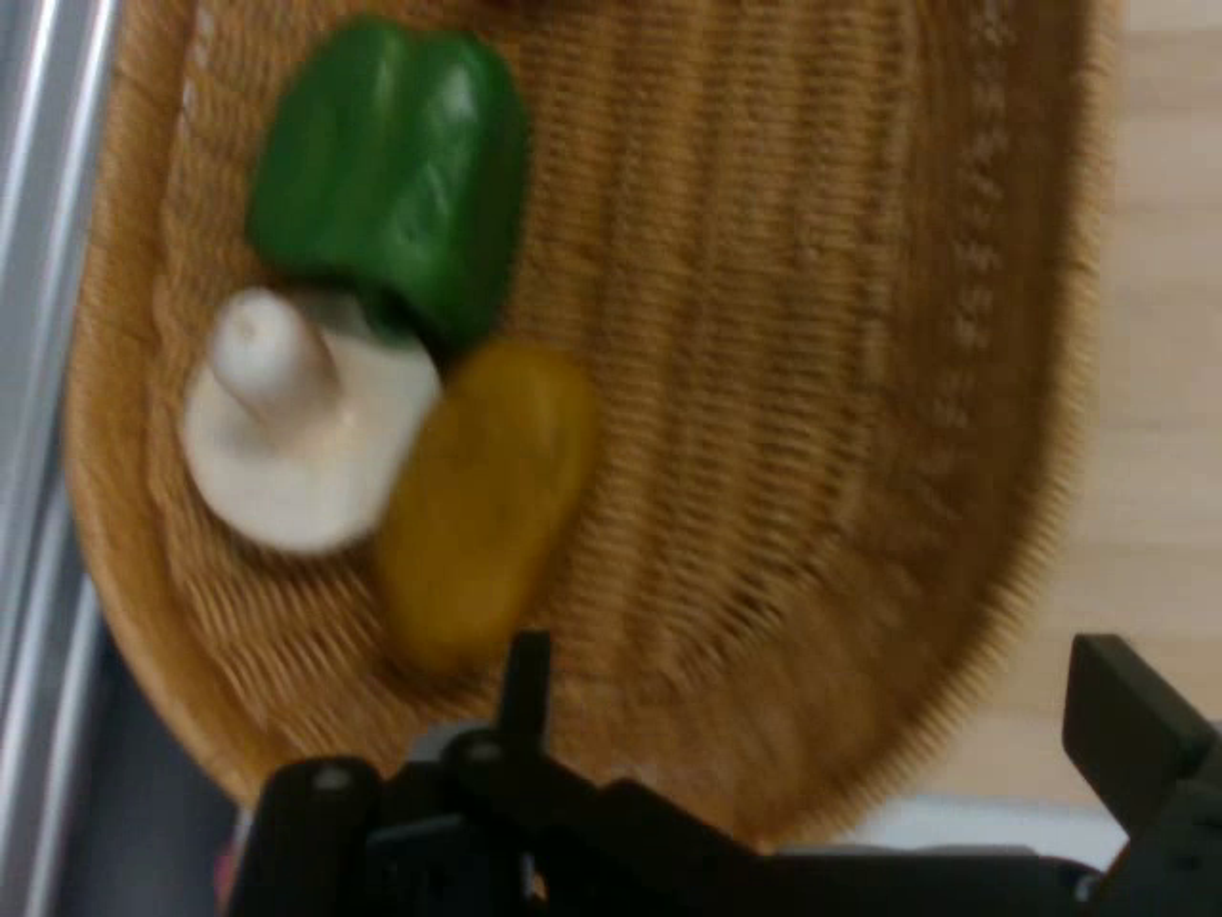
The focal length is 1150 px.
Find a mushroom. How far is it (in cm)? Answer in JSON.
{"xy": [304, 426], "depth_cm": 31.6}
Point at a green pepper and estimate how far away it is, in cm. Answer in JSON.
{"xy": [396, 167], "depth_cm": 30.6}
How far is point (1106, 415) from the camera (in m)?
0.323
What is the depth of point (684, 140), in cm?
34.7
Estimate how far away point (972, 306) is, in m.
0.301
